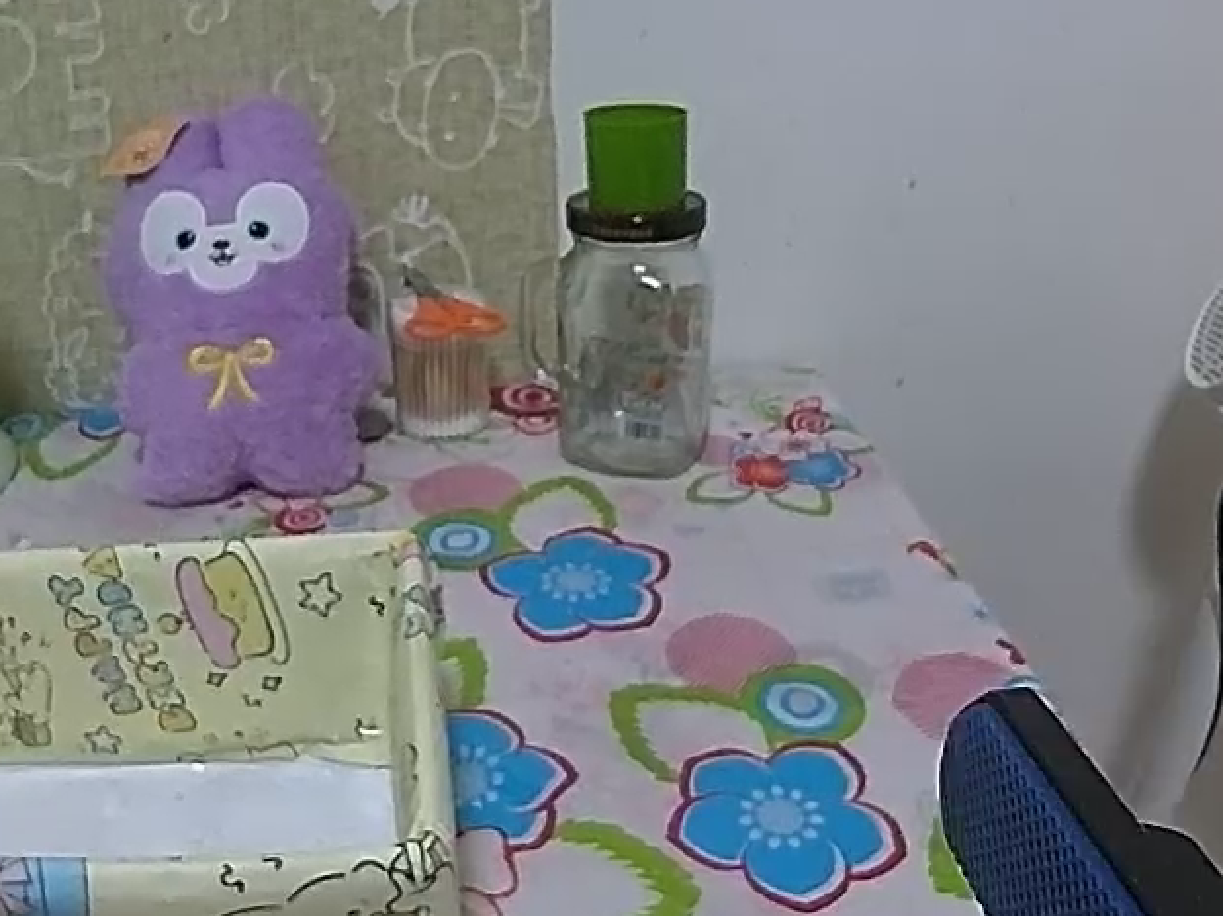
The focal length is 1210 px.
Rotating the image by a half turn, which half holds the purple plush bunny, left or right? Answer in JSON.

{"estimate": "right"}

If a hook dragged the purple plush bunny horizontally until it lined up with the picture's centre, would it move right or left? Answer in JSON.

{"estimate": "right"}

